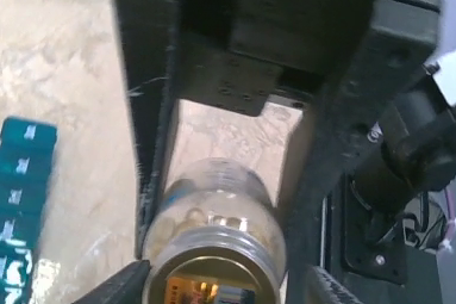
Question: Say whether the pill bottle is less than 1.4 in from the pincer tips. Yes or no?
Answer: yes

